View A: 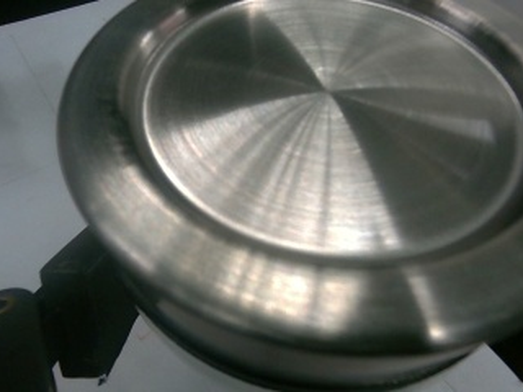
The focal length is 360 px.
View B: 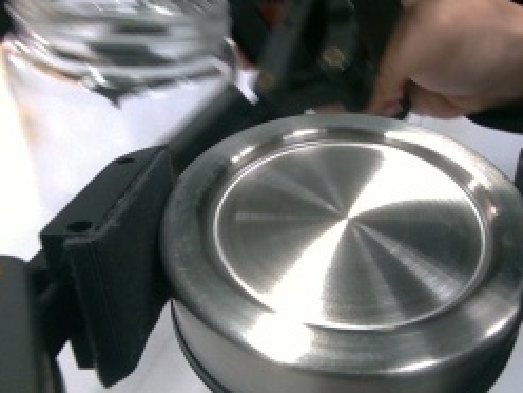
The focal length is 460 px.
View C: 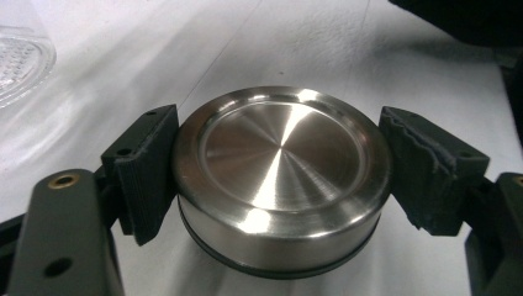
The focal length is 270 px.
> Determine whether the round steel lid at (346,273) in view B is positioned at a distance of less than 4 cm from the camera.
nope
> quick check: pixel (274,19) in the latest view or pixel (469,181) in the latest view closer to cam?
pixel (469,181) in the latest view
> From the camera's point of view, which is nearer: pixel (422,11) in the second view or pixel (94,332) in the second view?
pixel (94,332) in the second view
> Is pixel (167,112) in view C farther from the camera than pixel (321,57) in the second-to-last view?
nope
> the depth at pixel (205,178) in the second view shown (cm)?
10.4 cm
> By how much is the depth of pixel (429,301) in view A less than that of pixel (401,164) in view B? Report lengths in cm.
4.2 cm
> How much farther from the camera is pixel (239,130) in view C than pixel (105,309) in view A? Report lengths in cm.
2.6 cm
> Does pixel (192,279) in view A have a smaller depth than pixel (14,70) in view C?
yep
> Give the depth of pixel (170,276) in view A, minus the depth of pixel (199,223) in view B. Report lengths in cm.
-3.5 cm
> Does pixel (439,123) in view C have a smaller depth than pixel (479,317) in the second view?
nope
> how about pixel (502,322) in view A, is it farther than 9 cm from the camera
nope
